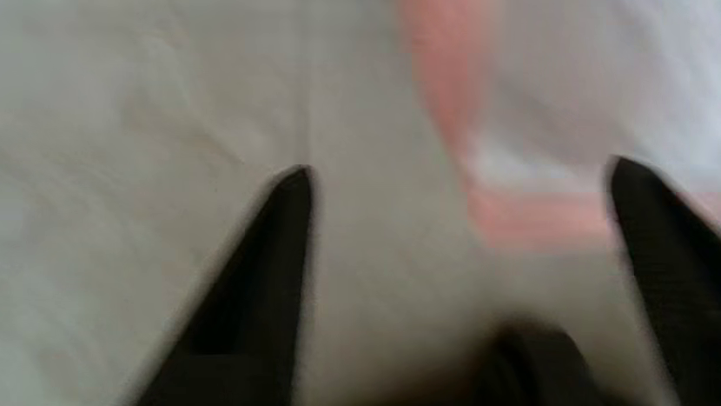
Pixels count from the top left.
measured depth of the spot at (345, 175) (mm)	471
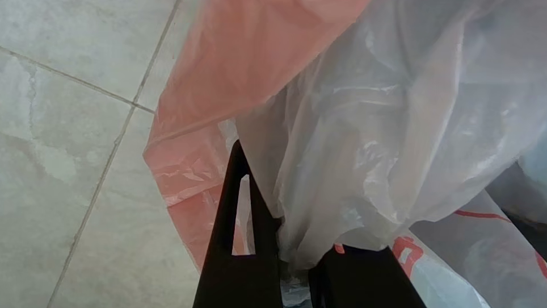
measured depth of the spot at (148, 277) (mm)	434
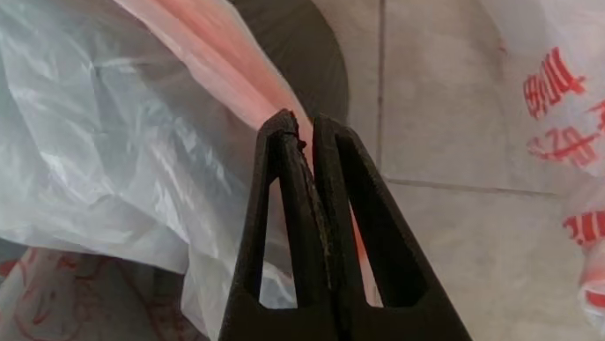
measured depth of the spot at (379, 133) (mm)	393
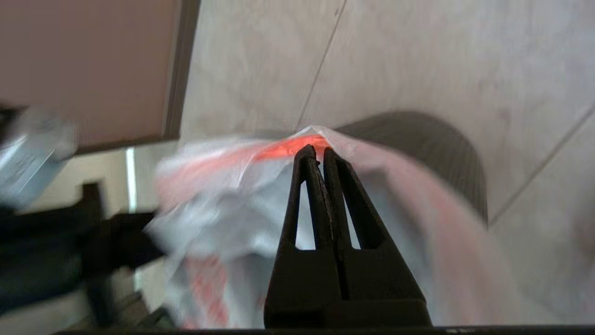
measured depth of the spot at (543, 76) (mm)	288
